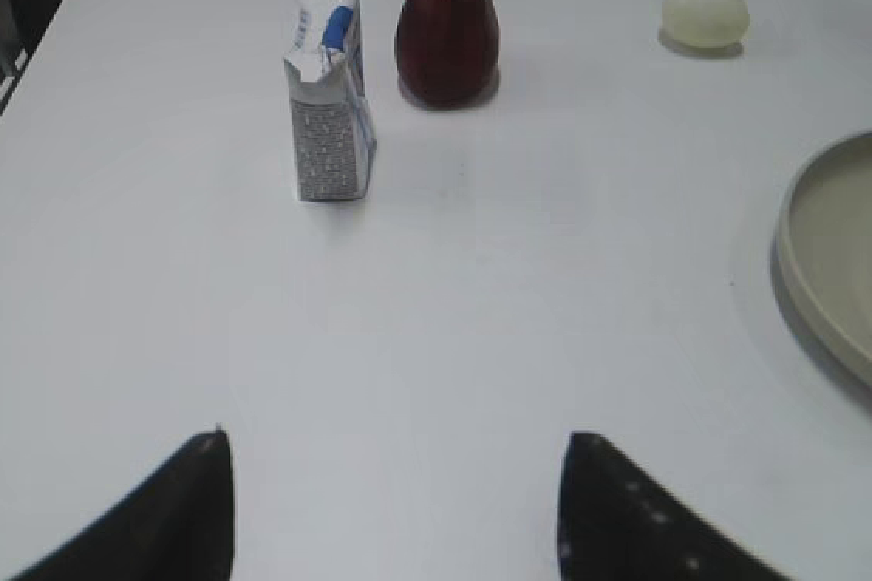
[request] pointing at the dark red fruit: required horizontal and vertical move
1: left 4 cm, then down 5 cm
2: right 4 cm, then down 5 cm
3: right 4 cm, then up 5 cm
4: left 4 cm, then up 5 cm
[reply] 3
[request] pointing at the small white-and-blue paper milk carton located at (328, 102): required horizontal and vertical move
1: left 3 cm, then up 3 cm
2: right 3 cm, then down 3 cm
3: right 3 cm, then up 3 cm
4: left 3 cm, then down 3 cm
[reply] 1
[request] Say how far the tool tip is from the big round beige plate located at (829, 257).
1: 7 cm
2: 37 cm
3: 12 cm
4: 21 cm
[reply] 2
[request] Would a 70 cm advance of the TCP along its approach vector fall short of the dark red fruit?
1: Yes
2: No
[reply] 2
[request] What is the forward (approach-axis) distance from the jaw tips to the small white-and-blue paper milk carton?
1: 5 cm
2: 30 cm
3: 16 cm
4: 9 cm
[reply] 2
